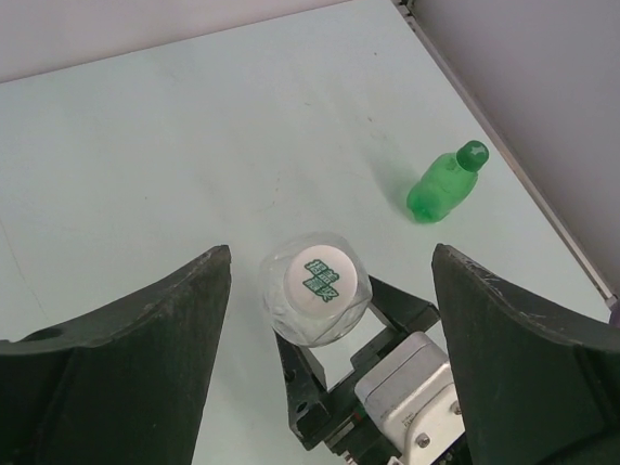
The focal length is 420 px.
The breadth of the green bottle is about 5.8 centimetres.
The estimated width of the white cap located at [322, 274] is 2.9 centimetres.
The white cap located at [322, 274] appears at a camera distance of 17.0 centimetres.
Along the camera's viewing axis, the green cap located at [474, 155] is 46.3 centimetres out.
In camera coordinates, the green bottle has a depth of 51.1 centimetres.
